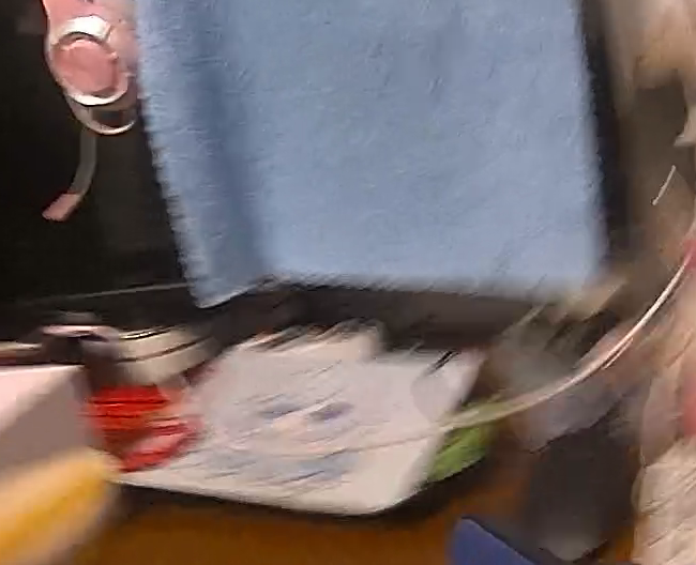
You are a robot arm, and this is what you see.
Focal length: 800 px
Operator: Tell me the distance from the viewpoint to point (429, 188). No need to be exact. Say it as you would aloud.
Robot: sixty centimetres
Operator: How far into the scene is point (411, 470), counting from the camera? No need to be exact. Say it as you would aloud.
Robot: forty-five centimetres
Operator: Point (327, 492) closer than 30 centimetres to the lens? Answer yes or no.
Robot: no
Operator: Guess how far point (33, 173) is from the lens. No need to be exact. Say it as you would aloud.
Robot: seventy-one centimetres
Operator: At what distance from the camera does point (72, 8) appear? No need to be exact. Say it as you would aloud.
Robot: fifty-seven centimetres
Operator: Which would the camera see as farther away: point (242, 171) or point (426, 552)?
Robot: point (242, 171)
